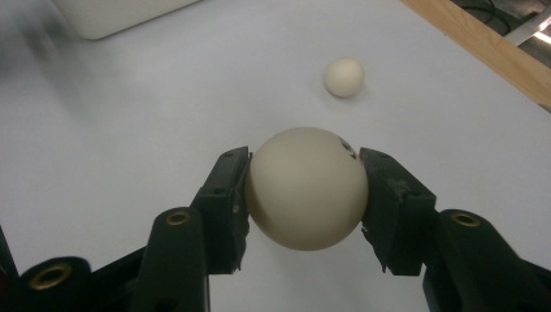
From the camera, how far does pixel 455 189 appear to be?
267 millimetres

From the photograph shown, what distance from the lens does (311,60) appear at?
1.073 ft

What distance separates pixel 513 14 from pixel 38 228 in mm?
1916

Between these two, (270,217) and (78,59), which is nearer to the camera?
(270,217)

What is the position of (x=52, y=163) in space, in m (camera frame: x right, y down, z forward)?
(-0.202, 0.007, 0.254)

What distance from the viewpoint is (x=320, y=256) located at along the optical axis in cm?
23.3

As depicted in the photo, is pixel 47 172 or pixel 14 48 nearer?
pixel 47 172

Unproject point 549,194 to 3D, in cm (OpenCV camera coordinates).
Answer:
(26.3, 3.7, 27.0)

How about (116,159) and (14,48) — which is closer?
(116,159)

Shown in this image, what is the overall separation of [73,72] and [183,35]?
0.124 meters

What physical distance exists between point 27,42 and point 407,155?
0.427m

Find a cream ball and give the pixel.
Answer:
(306, 189)

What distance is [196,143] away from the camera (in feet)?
0.889

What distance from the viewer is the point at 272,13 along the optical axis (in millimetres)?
357

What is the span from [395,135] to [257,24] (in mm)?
211

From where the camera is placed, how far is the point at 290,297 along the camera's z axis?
219 mm

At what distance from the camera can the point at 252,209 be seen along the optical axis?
0.089 meters

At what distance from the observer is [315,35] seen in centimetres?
34.5
